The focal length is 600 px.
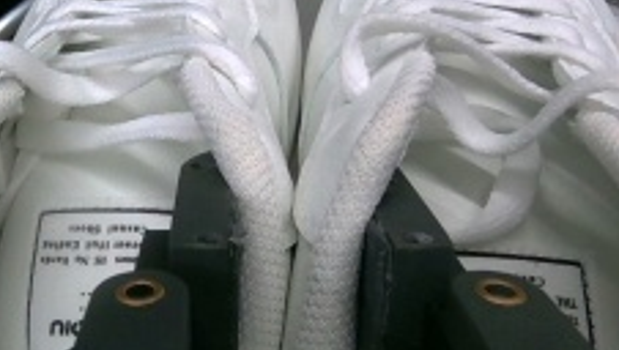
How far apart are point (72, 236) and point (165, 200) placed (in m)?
0.022

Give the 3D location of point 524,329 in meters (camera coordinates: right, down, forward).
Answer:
(0.023, 0.017, 0.069)

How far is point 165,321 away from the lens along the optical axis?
0.065 meters

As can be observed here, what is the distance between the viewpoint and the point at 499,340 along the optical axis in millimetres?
66

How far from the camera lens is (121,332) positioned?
0.063 meters

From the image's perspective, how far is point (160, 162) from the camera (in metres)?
0.133

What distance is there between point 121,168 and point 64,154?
15 mm

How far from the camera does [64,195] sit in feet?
0.430

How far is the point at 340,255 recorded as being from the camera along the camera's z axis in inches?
3.44

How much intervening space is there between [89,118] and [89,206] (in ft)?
0.072

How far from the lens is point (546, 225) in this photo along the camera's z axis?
132mm

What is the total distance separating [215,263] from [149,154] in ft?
0.204

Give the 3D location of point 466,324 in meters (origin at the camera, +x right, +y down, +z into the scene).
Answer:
(0.018, 0.017, 0.070)

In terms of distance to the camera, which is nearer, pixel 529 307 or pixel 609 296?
pixel 529 307

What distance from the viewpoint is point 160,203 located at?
12.9 cm

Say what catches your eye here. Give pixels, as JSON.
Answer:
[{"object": "white sneakers", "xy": [280, 97]}]
